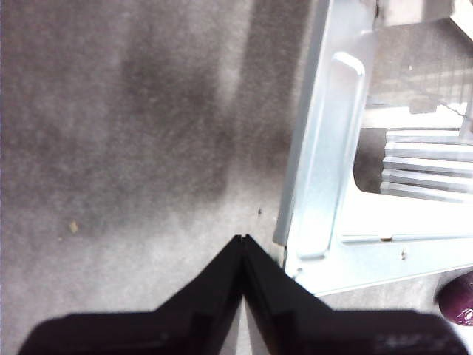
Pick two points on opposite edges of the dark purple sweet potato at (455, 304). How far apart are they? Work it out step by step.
True size: about 4.2 cm
Edges: (455, 279), (455, 322)
Size in the image = 322 - 279 = 43 px
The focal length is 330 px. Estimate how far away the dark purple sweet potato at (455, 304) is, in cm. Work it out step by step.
Depth = focal length * true size / size in the image = 330 * 4.2 / 43 = 32.2 cm
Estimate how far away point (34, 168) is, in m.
0.108
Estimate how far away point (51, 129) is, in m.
0.108
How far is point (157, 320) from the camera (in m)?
0.056
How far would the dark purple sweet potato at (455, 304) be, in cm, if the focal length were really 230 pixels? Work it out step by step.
Depth = focal length * true size / size in the image = 230 * 4.2 / 43 = 22.5 cm
